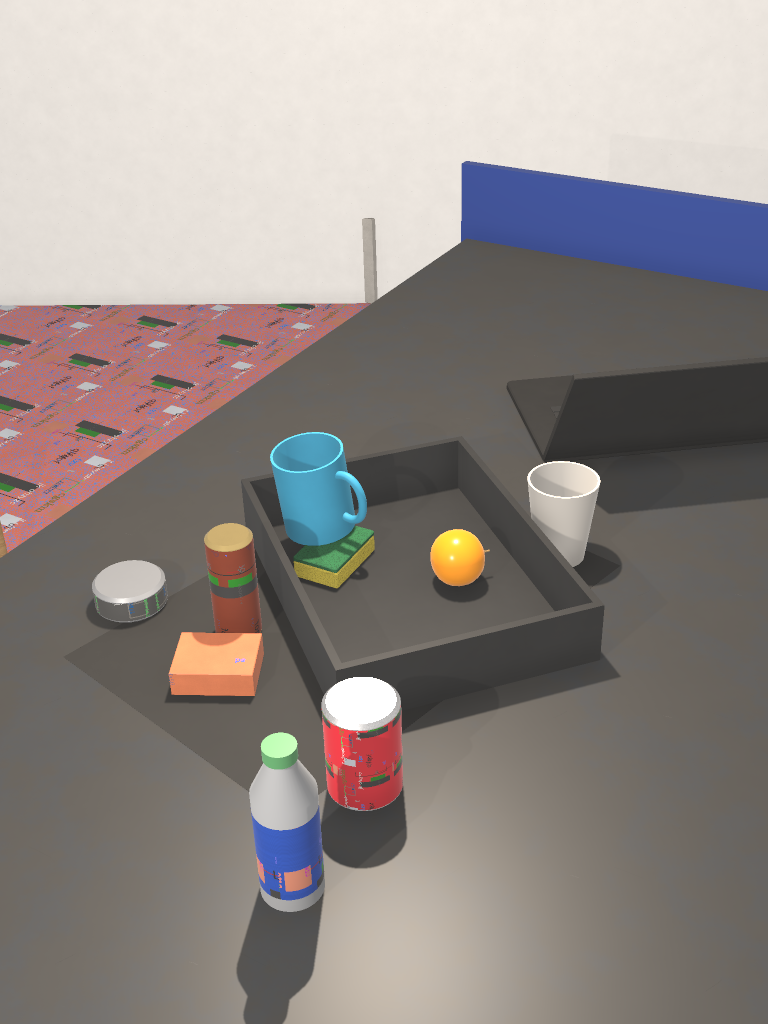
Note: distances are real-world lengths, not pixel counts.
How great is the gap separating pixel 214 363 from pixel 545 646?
2978 mm

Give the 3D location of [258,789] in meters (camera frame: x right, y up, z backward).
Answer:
(-0.104, -0.230, -1.032)

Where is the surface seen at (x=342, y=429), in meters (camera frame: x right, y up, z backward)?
(-0.061, 0.121, -1.827)

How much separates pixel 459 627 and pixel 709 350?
844 mm

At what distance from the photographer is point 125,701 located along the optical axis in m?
1.33

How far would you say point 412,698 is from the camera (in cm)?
130.1

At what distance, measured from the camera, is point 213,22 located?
13.244ft

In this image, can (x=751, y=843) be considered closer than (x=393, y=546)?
Yes

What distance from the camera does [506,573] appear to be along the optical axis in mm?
1503

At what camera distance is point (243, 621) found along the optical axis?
1.39 meters

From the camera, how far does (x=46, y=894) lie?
111.2 cm

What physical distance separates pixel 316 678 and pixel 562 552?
1.143ft

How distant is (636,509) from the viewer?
162.2 cm

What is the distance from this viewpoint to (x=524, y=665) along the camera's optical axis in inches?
52.40

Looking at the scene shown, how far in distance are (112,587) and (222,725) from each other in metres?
0.25

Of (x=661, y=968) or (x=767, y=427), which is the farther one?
(x=767, y=427)

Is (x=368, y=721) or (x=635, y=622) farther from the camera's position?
(x=635, y=622)
